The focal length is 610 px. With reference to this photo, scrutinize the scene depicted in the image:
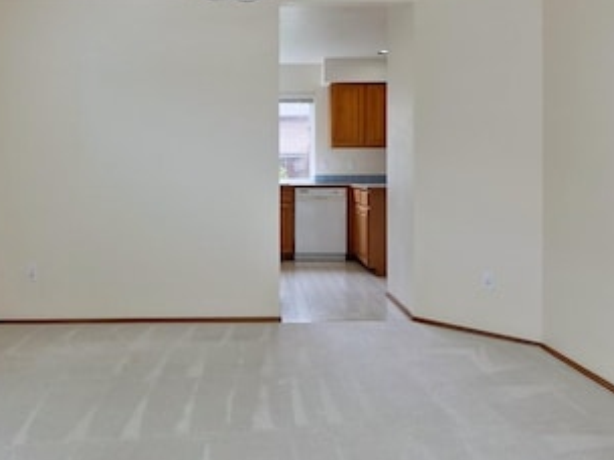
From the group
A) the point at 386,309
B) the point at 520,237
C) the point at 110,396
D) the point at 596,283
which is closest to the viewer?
the point at 110,396

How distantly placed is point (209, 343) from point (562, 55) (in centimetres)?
266

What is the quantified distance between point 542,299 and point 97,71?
10.7 feet

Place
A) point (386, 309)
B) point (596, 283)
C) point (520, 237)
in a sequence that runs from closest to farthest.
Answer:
point (596, 283), point (520, 237), point (386, 309)

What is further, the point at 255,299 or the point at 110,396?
the point at 255,299

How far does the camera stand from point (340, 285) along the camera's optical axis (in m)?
5.88

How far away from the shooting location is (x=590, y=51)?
332cm

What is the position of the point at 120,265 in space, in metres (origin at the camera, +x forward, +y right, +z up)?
(4.20, -1.34, -0.25)

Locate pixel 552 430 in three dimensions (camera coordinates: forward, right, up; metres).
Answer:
(2.67, 0.97, -0.80)

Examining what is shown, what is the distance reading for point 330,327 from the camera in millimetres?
4219

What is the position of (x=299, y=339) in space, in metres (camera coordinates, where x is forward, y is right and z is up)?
(3.91, -0.07, -0.68)

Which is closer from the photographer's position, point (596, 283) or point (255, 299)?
point (596, 283)

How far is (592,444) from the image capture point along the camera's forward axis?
2.56m

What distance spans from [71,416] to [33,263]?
1.90m

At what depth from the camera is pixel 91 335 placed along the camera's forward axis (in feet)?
12.6

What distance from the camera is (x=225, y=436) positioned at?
2434 millimetres

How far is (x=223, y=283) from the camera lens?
170 inches

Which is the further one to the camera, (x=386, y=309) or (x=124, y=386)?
(x=386, y=309)

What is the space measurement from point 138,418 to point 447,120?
280 centimetres

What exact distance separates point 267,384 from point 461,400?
903 mm

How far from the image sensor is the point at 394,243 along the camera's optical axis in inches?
200

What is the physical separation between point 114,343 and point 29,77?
6.40 feet

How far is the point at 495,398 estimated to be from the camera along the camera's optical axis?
3014 mm
